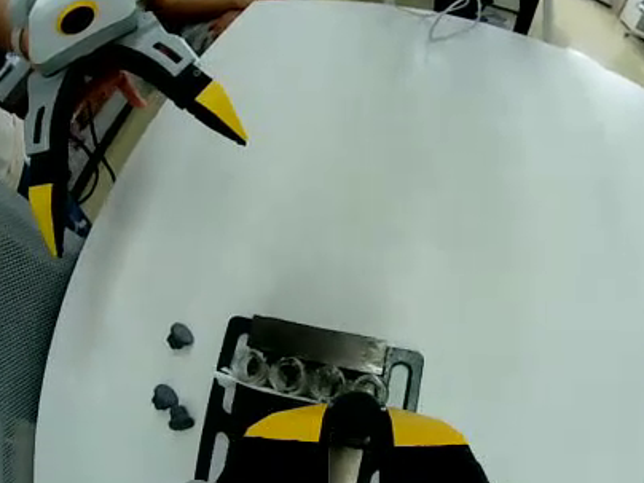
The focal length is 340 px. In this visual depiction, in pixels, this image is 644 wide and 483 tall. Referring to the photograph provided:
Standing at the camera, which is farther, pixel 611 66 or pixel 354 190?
pixel 611 66

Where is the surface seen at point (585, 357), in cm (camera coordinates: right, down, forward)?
(21.0, 9.4, 19.8)

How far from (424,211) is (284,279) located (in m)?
0.125

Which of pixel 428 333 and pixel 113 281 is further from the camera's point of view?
pixel 113 281

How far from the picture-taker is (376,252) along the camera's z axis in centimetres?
25.3

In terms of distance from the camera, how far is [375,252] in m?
0.253

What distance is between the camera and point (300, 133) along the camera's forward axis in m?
0.314

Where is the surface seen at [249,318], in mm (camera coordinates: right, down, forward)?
(-52, 54, 232)

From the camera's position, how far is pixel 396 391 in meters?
0.205

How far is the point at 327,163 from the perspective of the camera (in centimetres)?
29.5

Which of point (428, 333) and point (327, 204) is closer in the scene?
point (428, 333)

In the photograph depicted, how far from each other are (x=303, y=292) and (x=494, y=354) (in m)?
0.148

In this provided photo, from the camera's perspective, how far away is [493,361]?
0.685 feet

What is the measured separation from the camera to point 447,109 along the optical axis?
322 millimetres

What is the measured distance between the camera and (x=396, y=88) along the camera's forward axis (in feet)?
1.115

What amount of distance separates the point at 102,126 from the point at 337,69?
1376mm

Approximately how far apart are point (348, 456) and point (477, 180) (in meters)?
0.246
